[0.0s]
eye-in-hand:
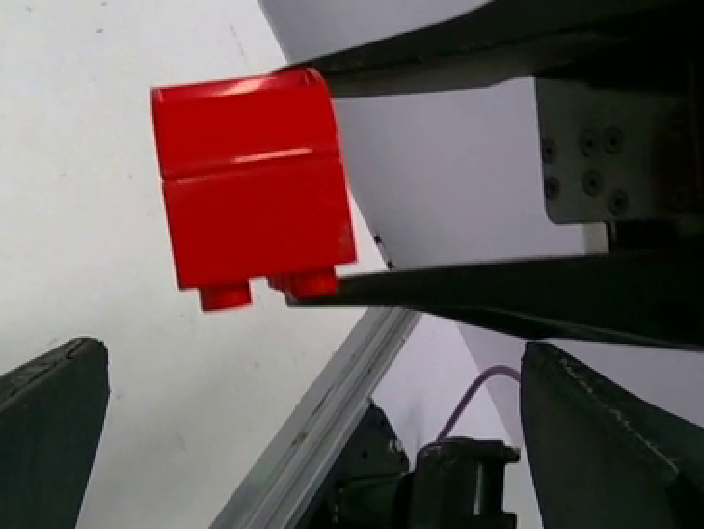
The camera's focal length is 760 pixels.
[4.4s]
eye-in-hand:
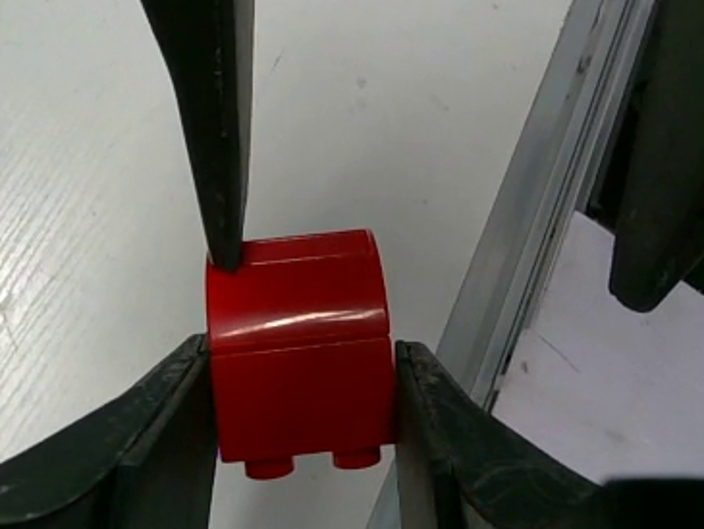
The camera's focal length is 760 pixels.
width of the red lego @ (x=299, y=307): 1.3 inches.
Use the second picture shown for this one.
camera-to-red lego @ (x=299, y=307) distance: 5.3 inches.
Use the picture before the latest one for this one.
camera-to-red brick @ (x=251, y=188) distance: 5.2 inches.
